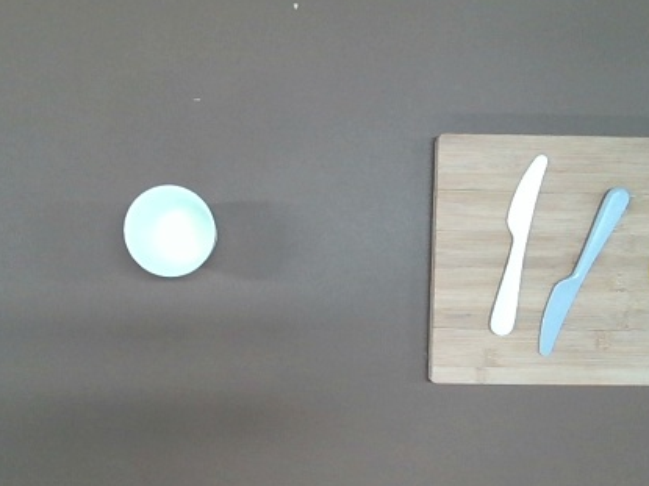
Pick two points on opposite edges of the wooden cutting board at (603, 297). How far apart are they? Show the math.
Real size ≈ 23.7 cm
Endpoints: (602, 383), (607, 138)
Size in the image = √((607 - 602)² + (383 - 138)²) = 245 px
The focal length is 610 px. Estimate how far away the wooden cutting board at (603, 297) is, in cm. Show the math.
Depth = focal length × real size / size in the image = 610 × 23.7 / 245 = 59.0 cm
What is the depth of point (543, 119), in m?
0.578
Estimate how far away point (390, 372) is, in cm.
60.2
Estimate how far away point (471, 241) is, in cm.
57.7
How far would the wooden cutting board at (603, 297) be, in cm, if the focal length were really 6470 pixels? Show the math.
Depth = focal length × real size / size in the image = 6470 × 23.7 / 245 = 625.9 cm
